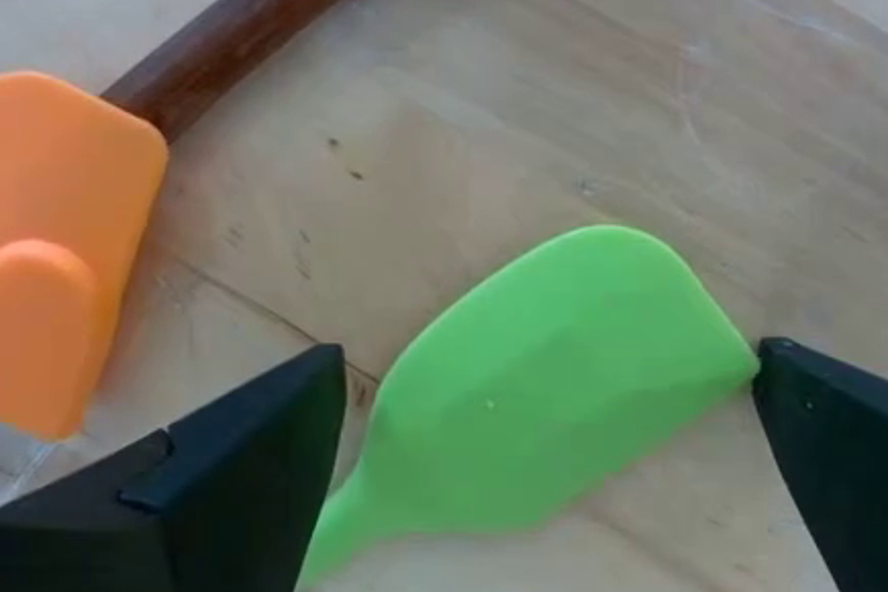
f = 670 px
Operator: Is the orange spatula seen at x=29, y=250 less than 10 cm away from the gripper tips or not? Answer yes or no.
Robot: yes
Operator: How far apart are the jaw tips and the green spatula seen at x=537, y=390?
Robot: 1.1 cm
